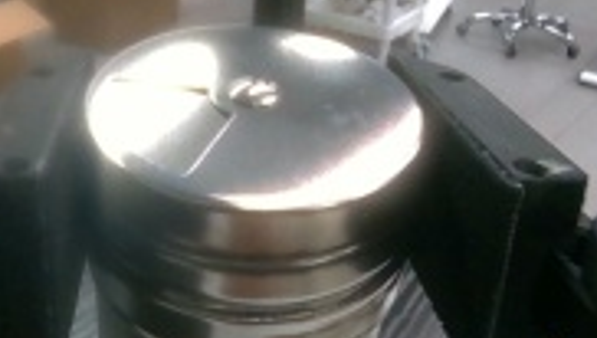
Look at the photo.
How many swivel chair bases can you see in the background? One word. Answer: One
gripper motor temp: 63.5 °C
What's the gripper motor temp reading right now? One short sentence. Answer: The gripper motor is at 63.5 °C.
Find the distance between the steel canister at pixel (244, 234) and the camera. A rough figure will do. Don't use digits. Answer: Sixty-five millimetres.
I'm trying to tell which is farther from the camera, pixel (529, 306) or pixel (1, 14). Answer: Pixel (1, 14).
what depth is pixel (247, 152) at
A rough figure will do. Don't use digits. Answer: Seventy millimetres.
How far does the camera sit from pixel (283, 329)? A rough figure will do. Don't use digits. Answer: Seventy-two millimetres.
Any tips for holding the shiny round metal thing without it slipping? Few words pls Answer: Grip both sides firmly, keep upright
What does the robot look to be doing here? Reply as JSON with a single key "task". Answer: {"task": "grasping a metal container"}
